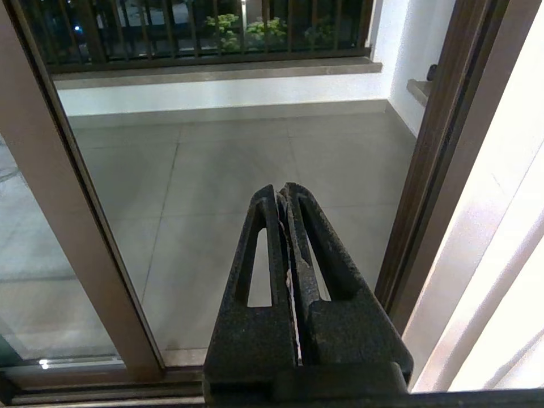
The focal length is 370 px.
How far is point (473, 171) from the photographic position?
0.40m

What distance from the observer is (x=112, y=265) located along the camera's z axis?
25.44 inches

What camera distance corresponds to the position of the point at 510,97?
0.36 m

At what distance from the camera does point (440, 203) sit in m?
0.46

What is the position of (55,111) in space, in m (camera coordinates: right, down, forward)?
(-0.287, -0.122, 0.458)

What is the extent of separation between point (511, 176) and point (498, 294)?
146mm

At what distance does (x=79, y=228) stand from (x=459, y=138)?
568 millimetres

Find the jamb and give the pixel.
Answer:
(431, 170)

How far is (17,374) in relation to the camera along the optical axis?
0.84 metres

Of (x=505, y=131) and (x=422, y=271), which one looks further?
(x=422, y=271)

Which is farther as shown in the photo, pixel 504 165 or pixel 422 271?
pixel 422 271

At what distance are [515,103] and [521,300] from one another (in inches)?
8.29

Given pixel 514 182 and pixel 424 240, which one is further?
pixel 424 240

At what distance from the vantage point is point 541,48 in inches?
12.62

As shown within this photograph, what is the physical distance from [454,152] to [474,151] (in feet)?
0.10

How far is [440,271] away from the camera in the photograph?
0.49m

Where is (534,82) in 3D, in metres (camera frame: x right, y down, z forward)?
(0.232, -0.108, 0.332)

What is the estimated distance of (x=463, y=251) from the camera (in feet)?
1.44
